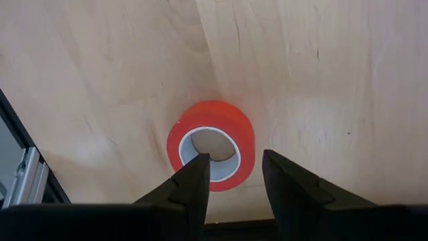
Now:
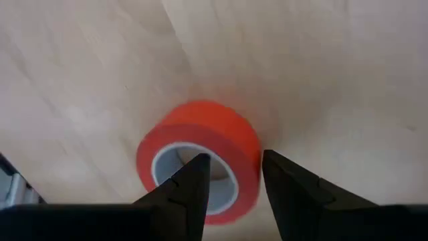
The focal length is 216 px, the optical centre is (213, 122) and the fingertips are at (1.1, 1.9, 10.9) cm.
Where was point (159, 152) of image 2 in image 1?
[186, 134]
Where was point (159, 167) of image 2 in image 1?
[184, 146]
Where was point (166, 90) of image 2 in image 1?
[192, 89]
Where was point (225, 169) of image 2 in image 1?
[233, 147]
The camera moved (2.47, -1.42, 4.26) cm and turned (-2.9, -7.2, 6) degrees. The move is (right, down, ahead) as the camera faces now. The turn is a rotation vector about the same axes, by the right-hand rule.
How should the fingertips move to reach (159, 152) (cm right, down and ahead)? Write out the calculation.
In image 1: (186, 134)
Lens distortion: small
Without the rotation = (186, 134) rotated by (2.9, 7.2, -6) degrees = (214, 124)
Shift in x = 214 - 159 = 55 px
Pixels from centre = 214 - 213 = 1 px
Depth = (focal length * move right - pixels from centre * move ahead) / shift = (216 * 2.47 - 1 * 4.26) / 55 = (533.52 - 4.26) / 55 = 529.26 / 55 = 9.6 cm
Right of the camera = (x - centre x) * depth / focal length = (159 - 213) * 9.6 / 216 = -2.4 cm
Down from the camera = (y - centre y) * depth / focal length = (152 - 122) * 9.6 / 216 = 1.3 cm
From the fingertips = (right, down, depth) - fingertips = (-2.4, 1.3, 9.6) - (1.1, 1.9, 10.9) = (-3.5, -0.6, -1.3) cm
Between the fingers? maybe
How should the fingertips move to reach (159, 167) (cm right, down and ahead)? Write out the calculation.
In image 1: (184, 146)
Lens distortion: small
Without the rotation = (184, 146) rotated by (2.9, 7.2, -6) degrees = (213, 136)
Shift in x = 213 - 159 = 54 px
Pixels from centre = 213 - 213 = 0 px
Depth = (focal length * move right - pixels from centre * move ahead) / shift = (216 * 2.47 - 0 * 4.26) / 54 = (533.52 - 0) / 54 = 533.52 / 54 = 9.9 cm
Right of the camera = (x - centre x) * depth / focal length = (159 - 213) * 9.9 / 216 = -2.5 cm
Down from the camera = (y - centre y) * depth / focal length = (167 - 122) * 9.9 / 216 = 2.1 cm
From the fingertips = (right, down, depth) - fingertips = (-2.5, 2.1, 9.9) - (1.1, 1.9, 10.9) = (-3.6, 0.2, -1.0) cm
Between the fingers? maybe
